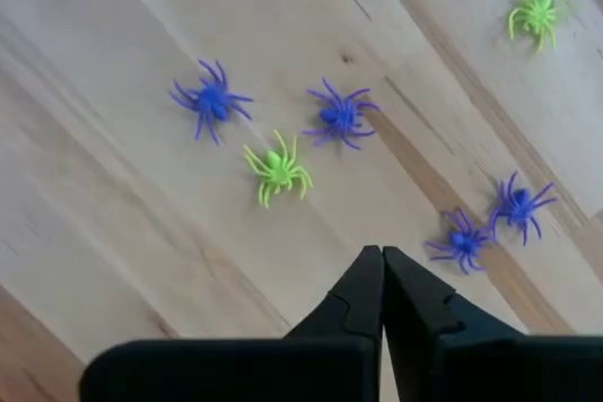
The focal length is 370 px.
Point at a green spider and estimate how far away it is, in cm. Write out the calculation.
Position in the image: (535, 12)
Edge pixels: (508, 23), (556, 23)
Size in the image = 556 − 508 = 48 px
Actual size ≈ 2.2 cm
Depth = focal length × actual size ÷ size in the image = 370 × 2.2 ÷ 48 = 17.0 cm
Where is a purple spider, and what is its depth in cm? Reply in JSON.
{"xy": [209, 101], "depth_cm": 16.0}
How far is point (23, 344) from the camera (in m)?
0.171
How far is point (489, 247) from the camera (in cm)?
17.8
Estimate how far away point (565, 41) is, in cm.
16.7
